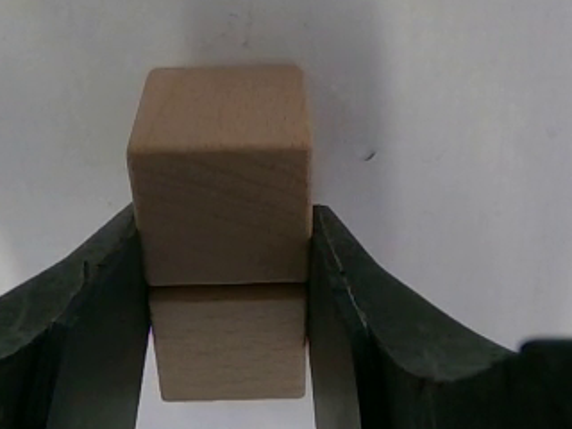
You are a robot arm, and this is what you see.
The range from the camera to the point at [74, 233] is 15.8 cm.
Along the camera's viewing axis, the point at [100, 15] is 12.6 cm out.
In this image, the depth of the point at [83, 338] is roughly 8.9 cm.
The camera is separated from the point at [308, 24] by 13.0 cm.
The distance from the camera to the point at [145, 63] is 13.3 cm.
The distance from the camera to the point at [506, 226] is 16.3 cm.
